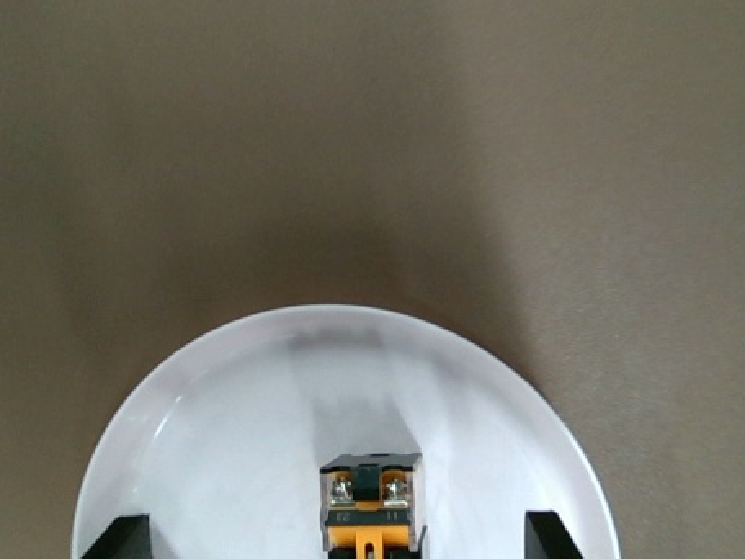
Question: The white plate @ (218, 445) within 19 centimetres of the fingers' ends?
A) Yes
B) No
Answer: A

